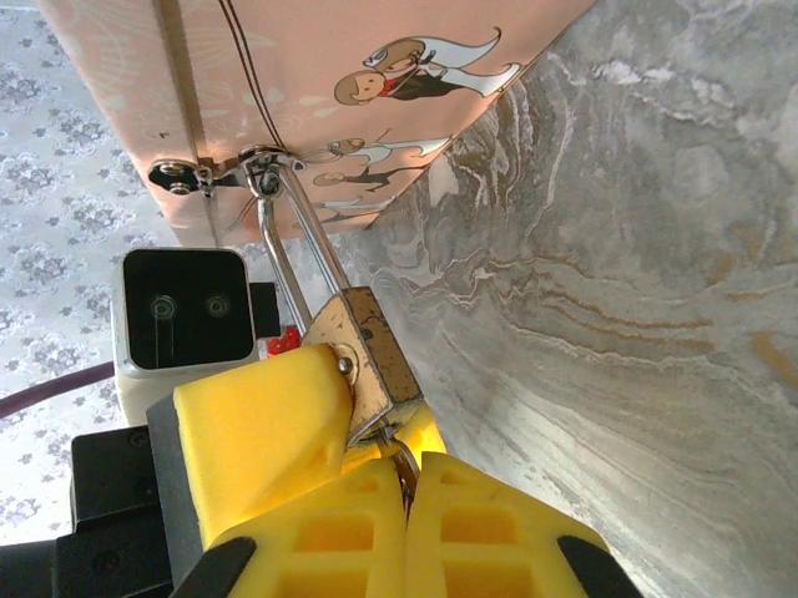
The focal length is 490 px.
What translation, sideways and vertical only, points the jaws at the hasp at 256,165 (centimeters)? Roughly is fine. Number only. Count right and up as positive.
-4, 5

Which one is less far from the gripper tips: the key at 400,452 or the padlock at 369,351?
key

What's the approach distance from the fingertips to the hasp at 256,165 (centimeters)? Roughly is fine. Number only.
6

